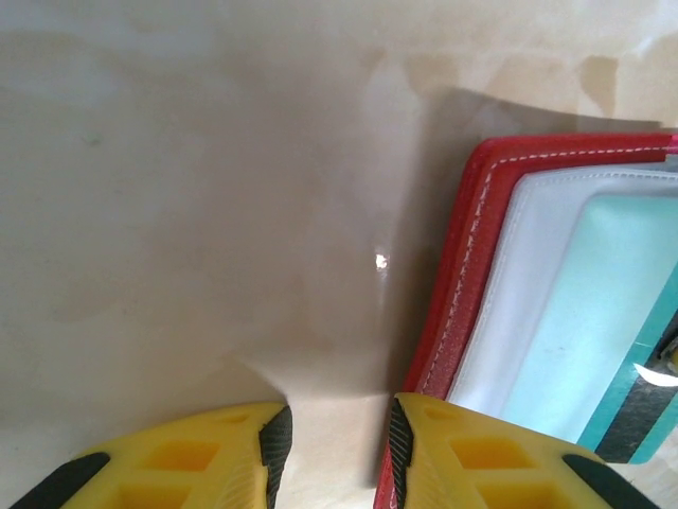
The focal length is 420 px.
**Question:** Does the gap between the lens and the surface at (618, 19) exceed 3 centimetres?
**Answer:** yes

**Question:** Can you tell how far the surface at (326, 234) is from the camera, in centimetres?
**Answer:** 6.7 centimetres, roughly.

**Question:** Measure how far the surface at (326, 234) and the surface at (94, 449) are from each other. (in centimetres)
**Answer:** It comes to 5.0 centimetres.

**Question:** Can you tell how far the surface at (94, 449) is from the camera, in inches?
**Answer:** The surface at (94, 449) sits about 2.6 inches away.

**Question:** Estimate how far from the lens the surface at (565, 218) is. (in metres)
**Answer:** It's roughly 0.077 metres from the lens.

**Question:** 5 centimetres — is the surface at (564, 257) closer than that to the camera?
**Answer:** no

